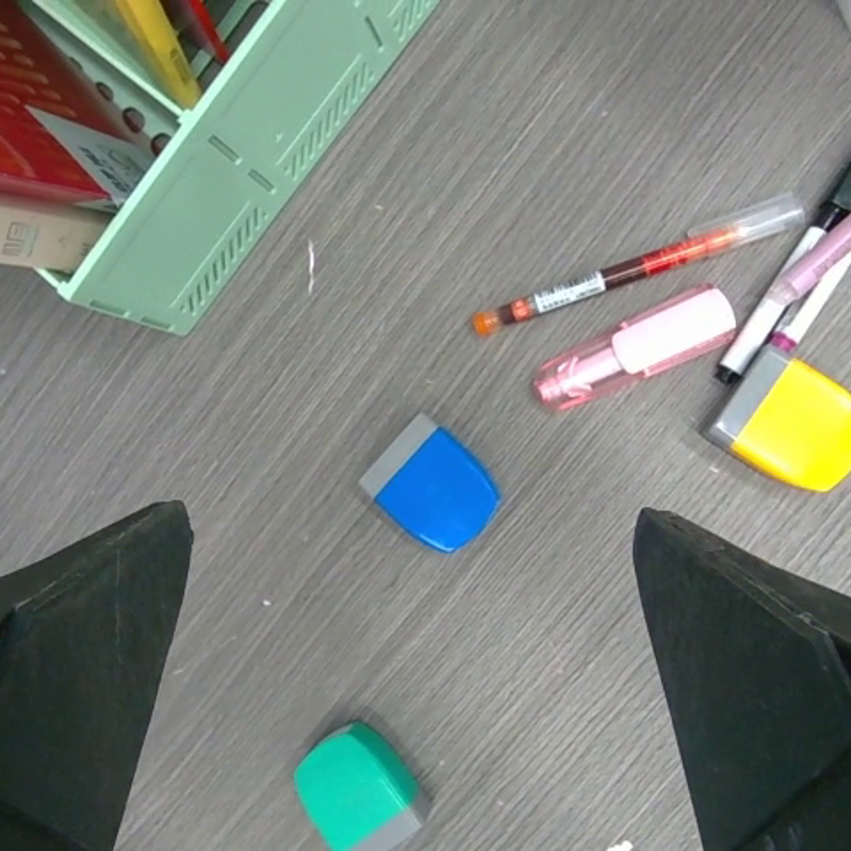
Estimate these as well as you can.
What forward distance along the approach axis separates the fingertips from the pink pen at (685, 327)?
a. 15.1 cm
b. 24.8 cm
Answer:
a. 15.1 cm
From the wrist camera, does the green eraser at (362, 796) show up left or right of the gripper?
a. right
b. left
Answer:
b. left
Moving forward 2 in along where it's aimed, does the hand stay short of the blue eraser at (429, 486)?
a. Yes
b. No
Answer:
a. Yes
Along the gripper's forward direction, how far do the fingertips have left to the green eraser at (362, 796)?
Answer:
0.7 cm.
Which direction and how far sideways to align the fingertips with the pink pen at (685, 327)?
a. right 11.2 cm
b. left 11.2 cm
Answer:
a. right 11.2 cm
